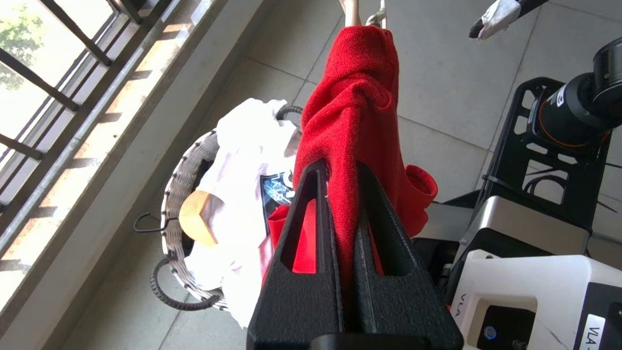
- distance from camera to the spot at (282,82) (cm): 119
- depth at the spot at (430,35) (cm): 120
- est. distance the laundry basket @ (175,190) to the spot at (526,150) (cm): 65
- the spot at (582,33) camera range (cm): 116
- foreground pick, the laundry basket @ (175,190) vs the spot at (564,151): spot at (564,151)
- the spot at (526,150) depth estimate (cm): 55
